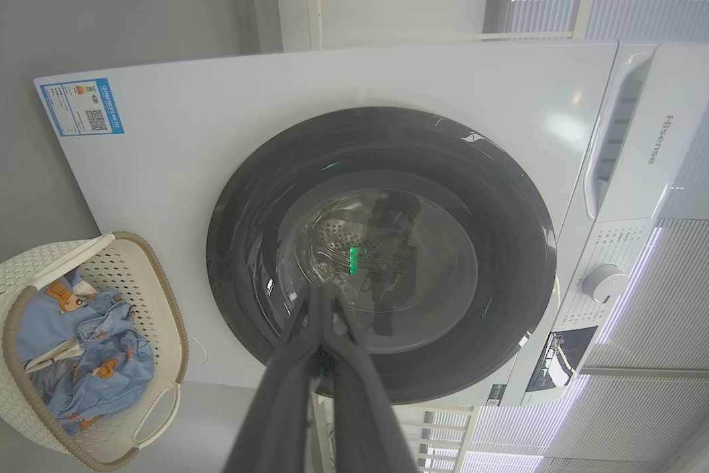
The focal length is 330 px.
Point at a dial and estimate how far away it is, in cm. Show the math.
Position in the image: (601, 282)
Edges: (591, 298), (619, 268)
Span in pixels = sqrt((619 - 591)**2 + (298 - 268)**2) = 41 px
Physical span ~ 5.1 cm
Depth = focal length * physical span / span in pixels = 330 * 5.1 / 41 = 41.0 cm
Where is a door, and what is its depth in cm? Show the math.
Position in the image: (250, 222)
Edges: (219, 198), (546, 299)
Span in pixels = sqrt((546 - 219)**2 + (299 - 198)**2) = 342 px
Physical span ~ 44.0 cm
Depth = focal length * physical span / span in pixels = 330 * 44.0 / 342 = 42.5 cm
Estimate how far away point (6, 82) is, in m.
0.391
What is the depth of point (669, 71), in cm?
30.6
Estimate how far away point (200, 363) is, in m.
0.652
